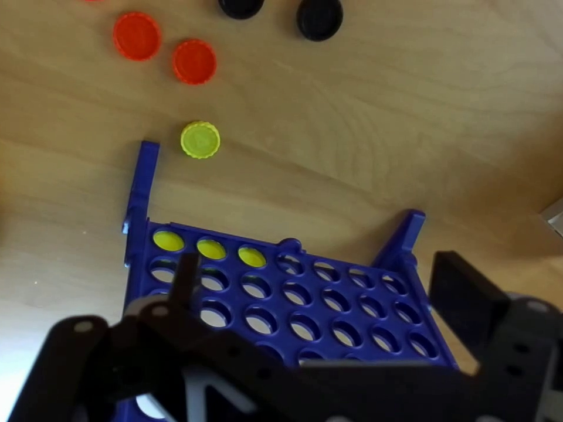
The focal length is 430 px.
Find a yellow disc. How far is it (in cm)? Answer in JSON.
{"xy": [200, 135], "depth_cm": 34.8}
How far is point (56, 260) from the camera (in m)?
0.426
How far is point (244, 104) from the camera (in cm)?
34.0
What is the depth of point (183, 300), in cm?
12.5
